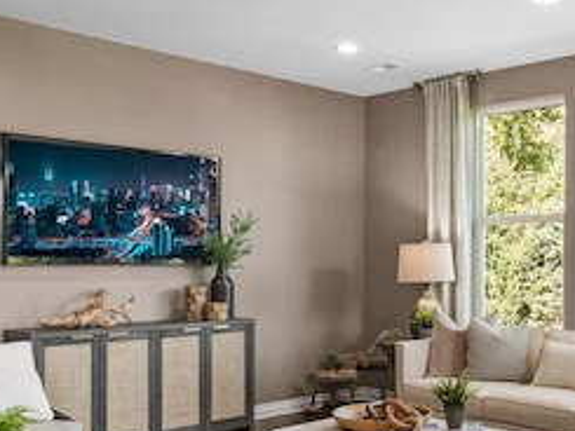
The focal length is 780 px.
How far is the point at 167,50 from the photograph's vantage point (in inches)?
233

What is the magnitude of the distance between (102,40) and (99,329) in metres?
1.96

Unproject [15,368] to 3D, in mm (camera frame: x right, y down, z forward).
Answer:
(-1342, 794, 4278)

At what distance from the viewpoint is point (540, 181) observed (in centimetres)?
572

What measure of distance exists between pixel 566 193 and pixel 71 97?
3.45 meters

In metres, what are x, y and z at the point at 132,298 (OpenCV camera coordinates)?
(-1.04, 0.59, 5.73)

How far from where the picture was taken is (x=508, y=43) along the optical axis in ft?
17.3

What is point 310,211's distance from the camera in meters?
6.70

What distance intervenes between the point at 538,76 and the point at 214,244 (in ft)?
8.96

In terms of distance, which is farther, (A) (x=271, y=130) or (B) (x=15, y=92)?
(A) (x=271, y=130)

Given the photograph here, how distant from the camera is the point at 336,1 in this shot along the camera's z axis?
15.1 feet

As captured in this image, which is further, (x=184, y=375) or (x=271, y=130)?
(x=271, y=130)

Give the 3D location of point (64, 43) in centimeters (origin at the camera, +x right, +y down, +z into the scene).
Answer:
(-139, -110, 556)

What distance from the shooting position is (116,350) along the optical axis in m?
5.18

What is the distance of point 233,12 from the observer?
4.94 m

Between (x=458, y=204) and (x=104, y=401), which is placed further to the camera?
(x=458, y=204)

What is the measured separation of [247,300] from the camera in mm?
6264

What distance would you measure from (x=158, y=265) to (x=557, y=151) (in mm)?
3039

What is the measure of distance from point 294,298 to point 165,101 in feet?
6.06

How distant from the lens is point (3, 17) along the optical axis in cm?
532

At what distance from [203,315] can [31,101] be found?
5.83ft
